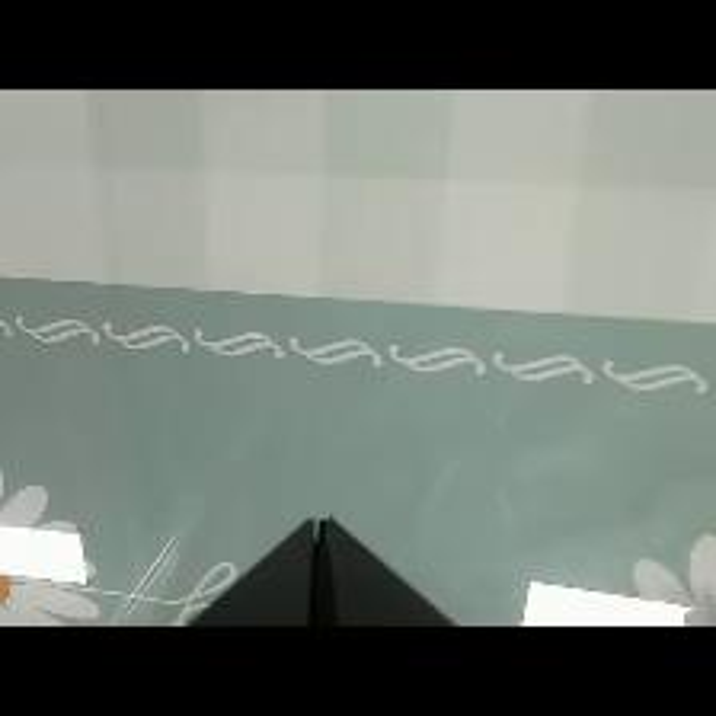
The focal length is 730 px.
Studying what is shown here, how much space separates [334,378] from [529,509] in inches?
3.58

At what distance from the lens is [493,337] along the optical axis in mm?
260

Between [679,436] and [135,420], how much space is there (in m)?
0.206

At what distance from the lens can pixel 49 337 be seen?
0.292 metres

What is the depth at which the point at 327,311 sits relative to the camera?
0.267 meters

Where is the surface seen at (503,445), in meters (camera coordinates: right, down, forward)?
(0.072, 0.018, 0.274)

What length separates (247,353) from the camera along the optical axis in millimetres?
279

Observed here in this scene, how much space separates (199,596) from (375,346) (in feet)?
0.464

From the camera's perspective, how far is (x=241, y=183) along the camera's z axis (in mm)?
254

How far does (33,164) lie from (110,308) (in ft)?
0.188

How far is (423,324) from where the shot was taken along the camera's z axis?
0.861ft

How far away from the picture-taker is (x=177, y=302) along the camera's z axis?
27.7cm

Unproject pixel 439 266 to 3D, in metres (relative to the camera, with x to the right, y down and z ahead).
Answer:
(0.045, -0.045, 0.254)

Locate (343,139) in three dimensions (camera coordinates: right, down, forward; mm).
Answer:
(11, -86, 243)

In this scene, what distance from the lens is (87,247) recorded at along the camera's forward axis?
0.274m

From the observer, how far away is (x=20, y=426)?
0.311 metres

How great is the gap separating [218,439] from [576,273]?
0.148 meters

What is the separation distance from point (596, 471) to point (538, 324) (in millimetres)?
61
